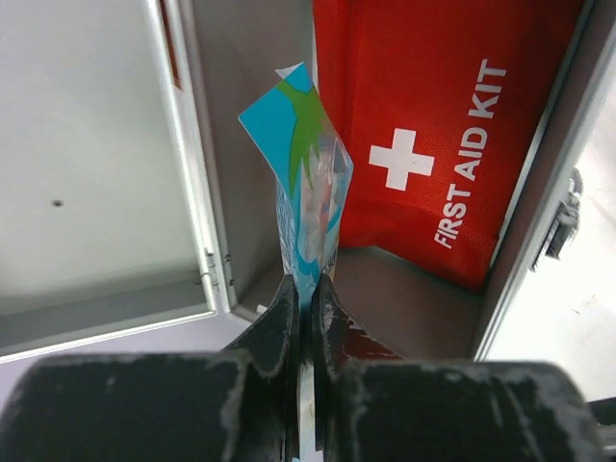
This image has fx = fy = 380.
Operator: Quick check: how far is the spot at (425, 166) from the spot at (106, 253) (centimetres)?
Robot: around 20.9 cm
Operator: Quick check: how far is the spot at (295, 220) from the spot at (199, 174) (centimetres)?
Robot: around 10.2 cm
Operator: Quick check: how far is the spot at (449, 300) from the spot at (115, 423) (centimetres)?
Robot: around 25.8 cm
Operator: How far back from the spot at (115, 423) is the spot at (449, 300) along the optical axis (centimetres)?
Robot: around 23.0 cm
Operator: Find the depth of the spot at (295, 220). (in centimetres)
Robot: around 11.3 cm
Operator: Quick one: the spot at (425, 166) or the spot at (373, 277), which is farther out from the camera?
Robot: the spot at (373, 277)
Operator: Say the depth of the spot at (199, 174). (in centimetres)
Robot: around 19.6 cm
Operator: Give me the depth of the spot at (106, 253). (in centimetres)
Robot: around 24.5 cm
